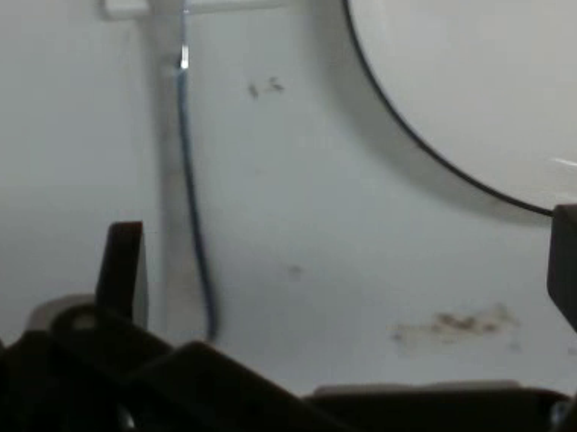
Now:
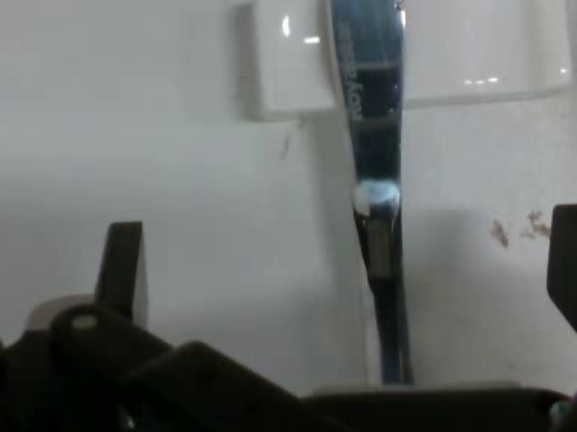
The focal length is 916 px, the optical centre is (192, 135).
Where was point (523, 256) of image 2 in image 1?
[265, 104]
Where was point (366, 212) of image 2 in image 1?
[171, 77]
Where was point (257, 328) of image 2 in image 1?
[104, 150]
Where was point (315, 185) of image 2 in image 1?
[142, 62]
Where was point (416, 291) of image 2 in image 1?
[200, 126]
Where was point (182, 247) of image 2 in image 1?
[60, 101]
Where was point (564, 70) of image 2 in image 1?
out of view
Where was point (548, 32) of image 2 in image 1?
out of view
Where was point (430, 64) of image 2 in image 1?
out of view
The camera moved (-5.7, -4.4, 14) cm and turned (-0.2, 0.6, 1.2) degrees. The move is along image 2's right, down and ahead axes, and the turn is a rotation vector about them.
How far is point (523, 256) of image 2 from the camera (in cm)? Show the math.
In image 1: (265, 104)
Lens distortion: small
Corrected for the turn = (265, 104) rotated by (0.2, -0.6, -1.2) degrees = (255, 99)
Shift in x = 255 - 523 = -268 px
Pixels from centre = 255 - 192 = 63 px
Depth = (focal length × move right - pixels from centre × move ahead) / shift = (916 × (-5.7) - 63 × 14) / (-268) = (-5221.2 - 882) / (-268) = -6103.2 / (-268) = 22.8 cm
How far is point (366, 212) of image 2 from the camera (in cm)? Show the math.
In image 1: (171, 77)
Lens distortion: small
Corrected for the turn = (171, 77) rotated by (0.2, -0.6, -1.2) degrees = (160, 74)
Shift in x = 160 - 366 = -206 px
Pixels from centre = 160 - 192 = -32 px
Depth = (focal length × move right - pixels from centre × move ahead) / shift = (916 × (-5.7) - (-32) × 14) / (-206) = (-5221.2 - (-448)) / (-206) = -4773.2 / (-206) = 23.2 cm
